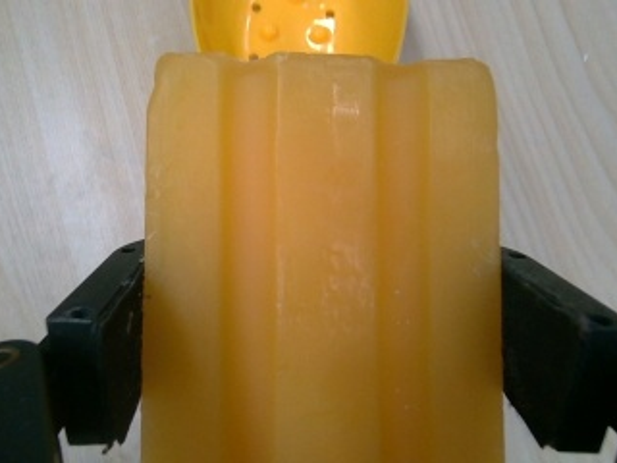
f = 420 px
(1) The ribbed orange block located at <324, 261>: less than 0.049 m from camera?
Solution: No.
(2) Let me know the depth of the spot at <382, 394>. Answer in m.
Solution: Roughly 0.076 m from the viewpoint.
